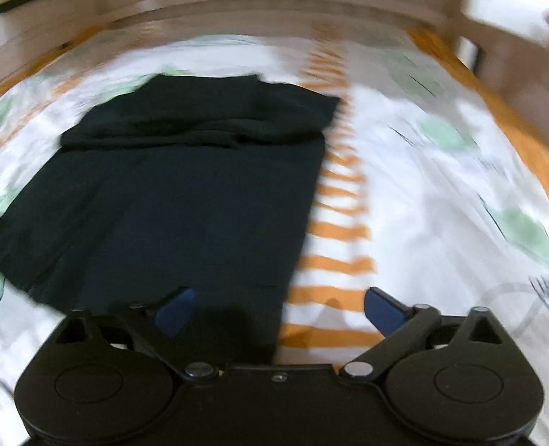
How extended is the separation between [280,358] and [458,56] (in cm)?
122.8

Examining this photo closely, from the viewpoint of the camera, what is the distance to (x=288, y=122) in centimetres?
31.1

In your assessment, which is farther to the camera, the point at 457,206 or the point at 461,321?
the point at 457,206

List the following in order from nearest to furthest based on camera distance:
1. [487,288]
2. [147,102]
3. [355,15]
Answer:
[487,288], [147,102], [355,15]

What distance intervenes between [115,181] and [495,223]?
16.43 inches

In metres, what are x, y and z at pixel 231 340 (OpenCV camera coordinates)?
(-0.027, 0.074, 0.158)

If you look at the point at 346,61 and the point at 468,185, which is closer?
the point at 468,185

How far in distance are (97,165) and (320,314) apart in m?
0.31

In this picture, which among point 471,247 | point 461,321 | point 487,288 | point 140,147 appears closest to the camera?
point 461,321

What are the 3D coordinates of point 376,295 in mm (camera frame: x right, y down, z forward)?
(46, 33, 113)

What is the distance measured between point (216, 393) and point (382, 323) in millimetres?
82

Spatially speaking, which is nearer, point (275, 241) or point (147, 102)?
point (275, 241)

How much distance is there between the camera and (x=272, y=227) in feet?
0.73

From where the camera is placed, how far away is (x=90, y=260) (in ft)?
0.65

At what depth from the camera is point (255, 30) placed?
2.745ft

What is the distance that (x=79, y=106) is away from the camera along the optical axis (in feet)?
1.52

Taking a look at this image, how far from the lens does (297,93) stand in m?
0.39

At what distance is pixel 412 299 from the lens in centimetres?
17.2

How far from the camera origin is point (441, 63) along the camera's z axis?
2.098ft

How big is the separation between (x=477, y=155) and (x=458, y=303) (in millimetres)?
267

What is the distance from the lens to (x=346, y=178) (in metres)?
0.27

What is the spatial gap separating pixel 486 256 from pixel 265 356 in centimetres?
20.8

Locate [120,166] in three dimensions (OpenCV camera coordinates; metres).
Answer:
(-0.184, -0.068, 0.283)
